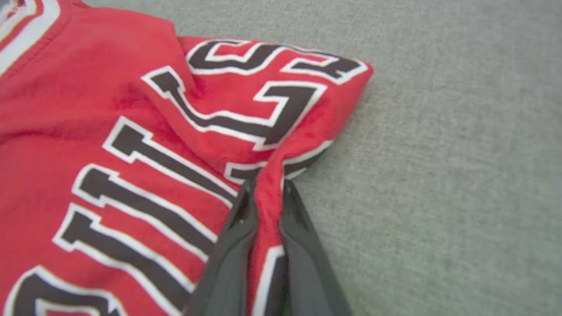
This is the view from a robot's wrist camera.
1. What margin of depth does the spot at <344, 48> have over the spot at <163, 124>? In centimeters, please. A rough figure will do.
4 cm
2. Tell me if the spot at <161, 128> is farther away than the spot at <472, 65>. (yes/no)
no
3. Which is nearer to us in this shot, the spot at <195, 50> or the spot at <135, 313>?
the spot at <135, 313>
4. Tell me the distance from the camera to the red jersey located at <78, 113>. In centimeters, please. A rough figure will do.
9 cm
